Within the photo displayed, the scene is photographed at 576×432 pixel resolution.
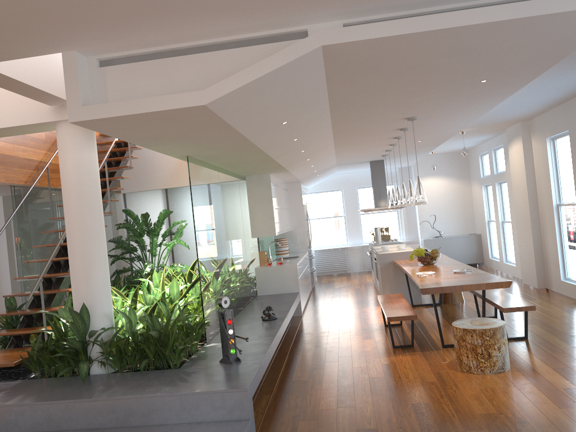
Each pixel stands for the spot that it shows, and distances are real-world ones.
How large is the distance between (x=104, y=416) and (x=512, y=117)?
6.76m

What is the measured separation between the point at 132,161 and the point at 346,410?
20.6 ft

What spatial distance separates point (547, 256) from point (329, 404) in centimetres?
540

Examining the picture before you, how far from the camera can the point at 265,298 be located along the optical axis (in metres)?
7.48

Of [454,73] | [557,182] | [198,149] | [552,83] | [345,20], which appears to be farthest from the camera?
[557,182]

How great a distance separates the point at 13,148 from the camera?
5.94 meters

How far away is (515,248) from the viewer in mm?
9274

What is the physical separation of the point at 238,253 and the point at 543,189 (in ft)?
15.8

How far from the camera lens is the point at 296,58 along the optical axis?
2.96 m

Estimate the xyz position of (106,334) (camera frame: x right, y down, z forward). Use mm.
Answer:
(-1590, 1038, 4372)

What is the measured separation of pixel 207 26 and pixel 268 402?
118 inches

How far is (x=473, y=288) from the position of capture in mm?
4916

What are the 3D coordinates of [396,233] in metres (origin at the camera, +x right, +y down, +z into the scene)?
(2.78, 0.44, 12.75)

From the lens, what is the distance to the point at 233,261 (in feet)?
21.4

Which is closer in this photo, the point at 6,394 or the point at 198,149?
the point at 6,394

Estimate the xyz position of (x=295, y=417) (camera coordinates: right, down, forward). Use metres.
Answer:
(0.06, 1.55, 3.84)

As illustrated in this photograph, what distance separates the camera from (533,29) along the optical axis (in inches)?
120

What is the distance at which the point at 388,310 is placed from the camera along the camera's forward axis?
565 cm

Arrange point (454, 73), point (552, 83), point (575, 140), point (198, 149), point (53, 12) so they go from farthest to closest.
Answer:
point (575, 140)
point (552, 83)
point (198, 149)
point (454, 73)
point (53, 12)

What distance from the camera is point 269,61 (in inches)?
117

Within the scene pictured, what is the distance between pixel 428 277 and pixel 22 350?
4.31 m

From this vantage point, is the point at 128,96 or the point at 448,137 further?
the point at 448,137

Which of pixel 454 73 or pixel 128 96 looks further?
pixel 454 73
